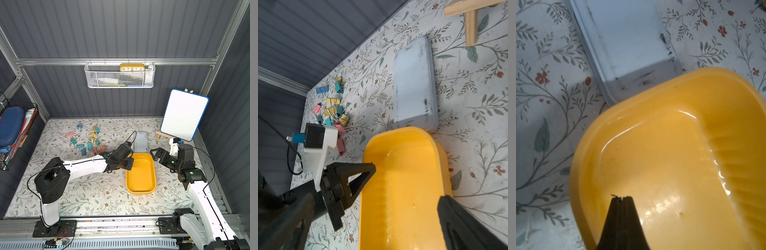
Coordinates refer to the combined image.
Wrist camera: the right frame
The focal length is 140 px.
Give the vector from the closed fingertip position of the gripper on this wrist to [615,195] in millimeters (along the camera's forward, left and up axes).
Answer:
(42, 11, -15)

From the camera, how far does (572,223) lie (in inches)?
5.01

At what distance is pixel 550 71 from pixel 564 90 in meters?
0.025

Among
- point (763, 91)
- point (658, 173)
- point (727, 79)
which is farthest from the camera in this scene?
point (763, 91)

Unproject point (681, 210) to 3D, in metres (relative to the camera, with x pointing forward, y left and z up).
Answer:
(0.160, -0.042, -0.087)

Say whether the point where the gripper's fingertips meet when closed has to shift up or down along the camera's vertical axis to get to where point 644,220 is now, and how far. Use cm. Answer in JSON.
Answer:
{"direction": "down", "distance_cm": 4.2}

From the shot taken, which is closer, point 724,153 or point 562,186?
point 562,186

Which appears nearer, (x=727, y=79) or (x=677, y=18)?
(x=727, y=79)

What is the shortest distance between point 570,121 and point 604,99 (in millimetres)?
44

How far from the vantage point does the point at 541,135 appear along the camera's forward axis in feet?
0.416

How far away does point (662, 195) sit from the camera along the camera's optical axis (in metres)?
0.155

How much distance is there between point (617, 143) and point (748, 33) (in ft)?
0.904

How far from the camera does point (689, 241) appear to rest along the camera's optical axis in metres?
0.160

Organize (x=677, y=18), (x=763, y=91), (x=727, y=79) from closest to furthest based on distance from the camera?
(x=727, y=79)
(x=677, y=18)
(x=763, y=91)

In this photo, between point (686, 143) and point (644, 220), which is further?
point (686, 143)

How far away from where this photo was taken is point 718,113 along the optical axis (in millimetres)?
159

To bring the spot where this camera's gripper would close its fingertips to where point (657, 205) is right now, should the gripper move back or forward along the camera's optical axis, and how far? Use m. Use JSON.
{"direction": "forward", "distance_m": 0.058}

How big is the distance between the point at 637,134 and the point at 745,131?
0.334 feet

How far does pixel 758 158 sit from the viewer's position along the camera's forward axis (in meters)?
0.149

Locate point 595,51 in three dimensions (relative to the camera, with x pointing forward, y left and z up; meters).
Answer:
(0.128, 0.044, 0.066)

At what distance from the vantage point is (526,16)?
13.6 cm

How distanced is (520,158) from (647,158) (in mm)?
126

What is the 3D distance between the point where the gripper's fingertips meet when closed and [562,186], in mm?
72

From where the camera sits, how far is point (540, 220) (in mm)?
118

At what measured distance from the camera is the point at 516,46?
12.8 cm

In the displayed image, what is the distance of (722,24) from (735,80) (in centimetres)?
16.5

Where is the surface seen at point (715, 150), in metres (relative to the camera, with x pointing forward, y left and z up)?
(0.177, -0.084, -0.028)
